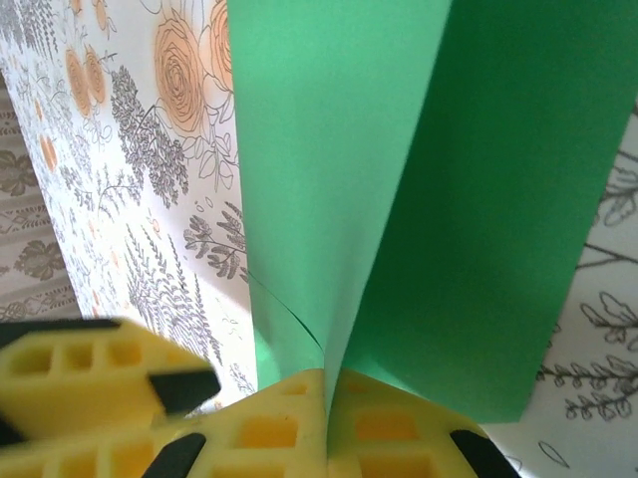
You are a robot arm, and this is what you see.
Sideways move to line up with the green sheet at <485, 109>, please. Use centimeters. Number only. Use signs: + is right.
2.6
